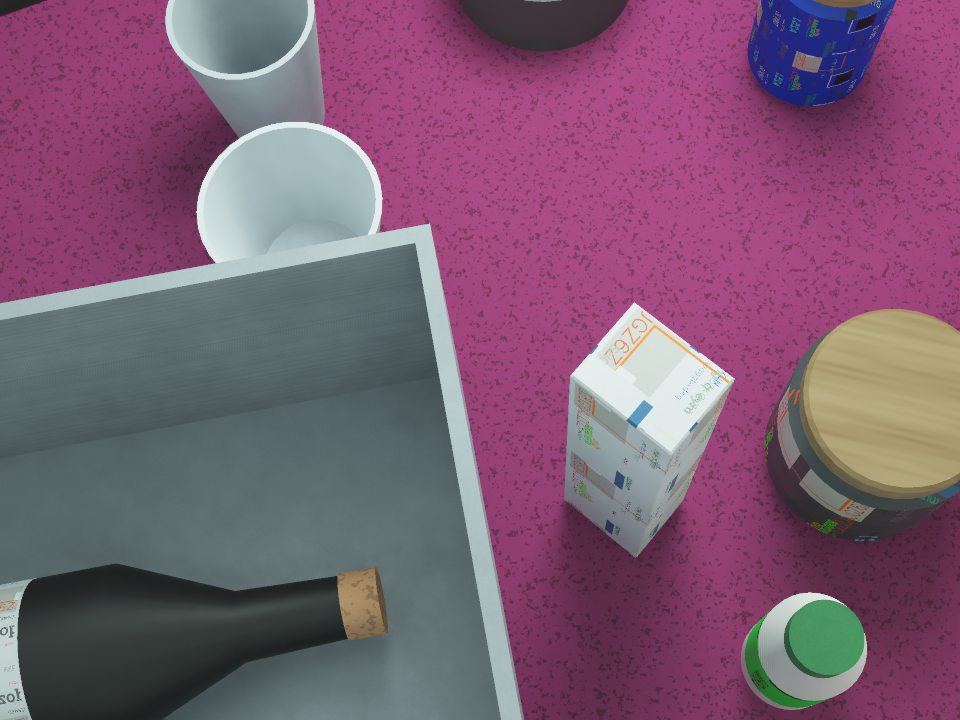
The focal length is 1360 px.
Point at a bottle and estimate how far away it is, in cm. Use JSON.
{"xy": [804, 652], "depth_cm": 54.5}
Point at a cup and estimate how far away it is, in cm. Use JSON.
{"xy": [287, 192], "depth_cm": 68.7}
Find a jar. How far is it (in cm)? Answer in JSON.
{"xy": [870, 426], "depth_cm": 57.0}
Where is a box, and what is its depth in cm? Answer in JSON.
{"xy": [639, 427], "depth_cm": 46.7}
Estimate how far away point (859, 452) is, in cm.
56.7
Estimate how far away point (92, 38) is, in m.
0.757
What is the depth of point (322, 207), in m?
0.701
